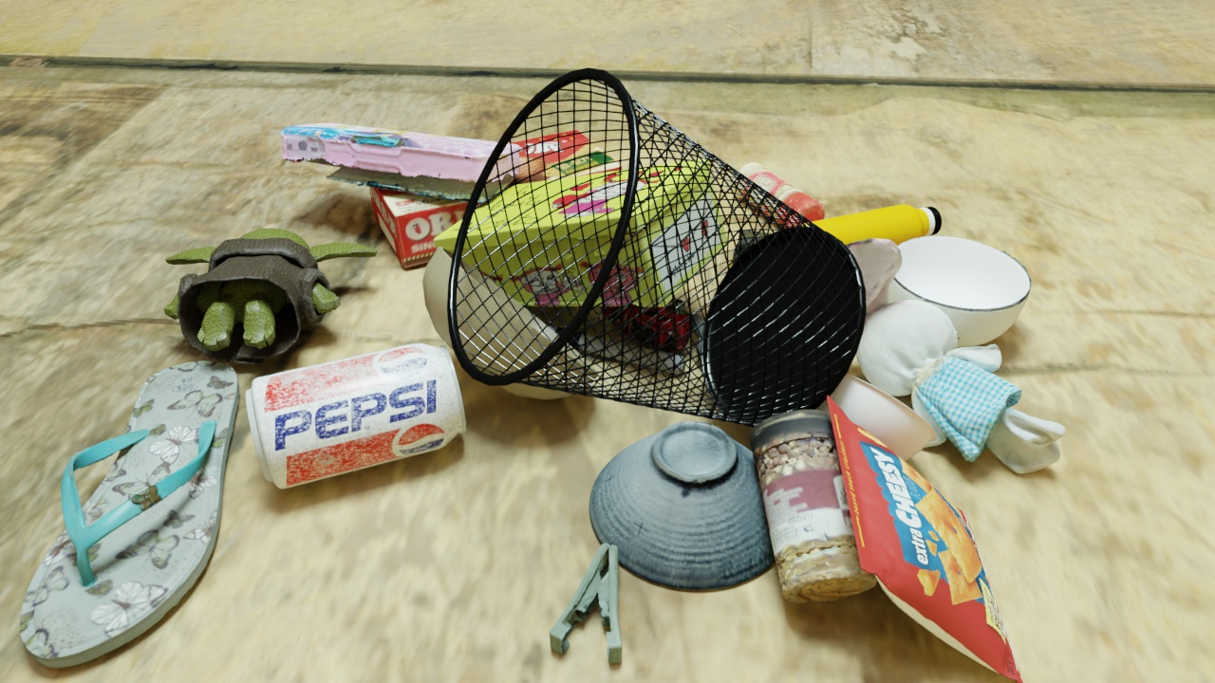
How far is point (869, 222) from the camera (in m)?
0.820
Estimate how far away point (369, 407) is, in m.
0.571
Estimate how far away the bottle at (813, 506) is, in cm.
53.3
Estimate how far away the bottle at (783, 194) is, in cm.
89.8
